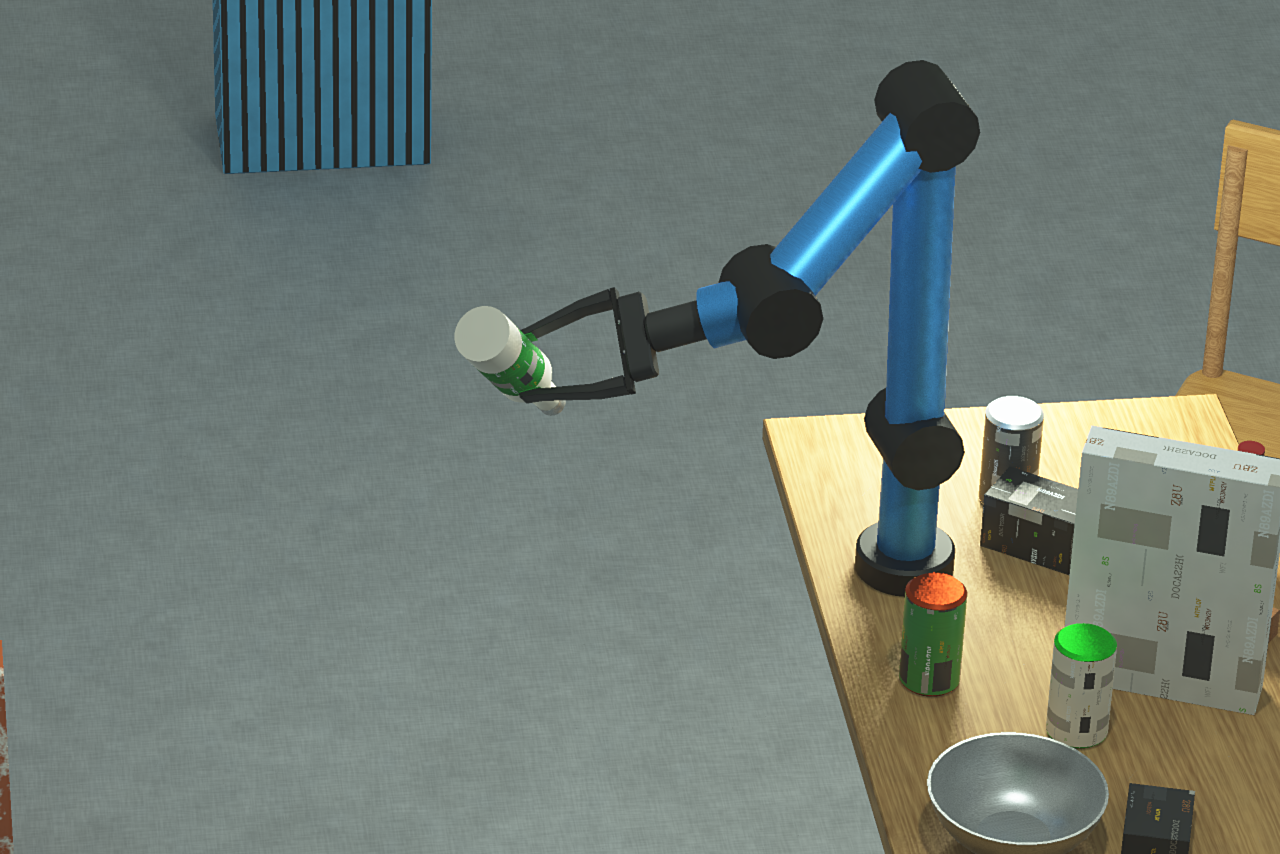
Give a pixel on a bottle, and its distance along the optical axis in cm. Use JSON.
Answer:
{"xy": [504, 355], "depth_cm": 487.7}

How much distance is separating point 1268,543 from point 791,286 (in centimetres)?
57.6

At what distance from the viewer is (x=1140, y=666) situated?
5095 millimetres

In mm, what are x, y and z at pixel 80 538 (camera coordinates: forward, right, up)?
(6941, -817, -163)

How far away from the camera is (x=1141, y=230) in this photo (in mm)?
7753

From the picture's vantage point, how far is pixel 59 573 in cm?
686.6

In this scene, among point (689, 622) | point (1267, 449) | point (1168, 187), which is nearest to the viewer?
point (1267, 449)

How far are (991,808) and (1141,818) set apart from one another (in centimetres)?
15.8

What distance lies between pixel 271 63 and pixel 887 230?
103.6cm

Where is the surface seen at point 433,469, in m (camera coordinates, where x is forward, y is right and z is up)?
(7.117, -0.309, -0.064)

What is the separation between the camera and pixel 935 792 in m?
4.89

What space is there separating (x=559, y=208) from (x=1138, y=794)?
3000 millimetres

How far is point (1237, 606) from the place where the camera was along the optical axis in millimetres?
5020

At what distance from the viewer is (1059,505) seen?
208.05 inches

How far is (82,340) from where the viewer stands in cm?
738.4

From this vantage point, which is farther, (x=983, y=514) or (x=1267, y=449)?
(x=1267, y=449)

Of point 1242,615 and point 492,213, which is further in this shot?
point 492,213

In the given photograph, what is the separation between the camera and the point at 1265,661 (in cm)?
510.9
